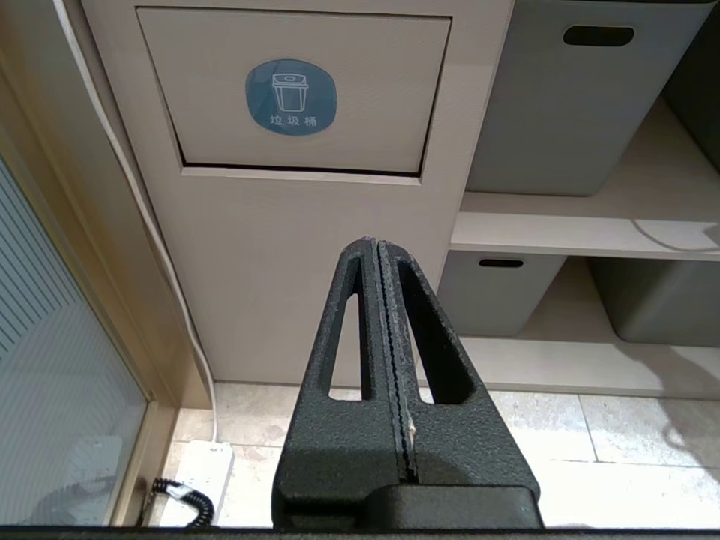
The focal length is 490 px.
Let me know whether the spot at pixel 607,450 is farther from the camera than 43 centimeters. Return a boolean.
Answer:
True
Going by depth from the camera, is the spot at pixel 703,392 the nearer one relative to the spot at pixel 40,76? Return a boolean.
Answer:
False
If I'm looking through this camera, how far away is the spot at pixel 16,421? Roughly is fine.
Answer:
Along the camera's viewing axis, the spot at pixel 16,421 is 53 centimeters out.
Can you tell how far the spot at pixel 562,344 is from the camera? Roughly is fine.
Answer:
The distance between the lens and the spot at pixel 562,344 is 110 centimeters.
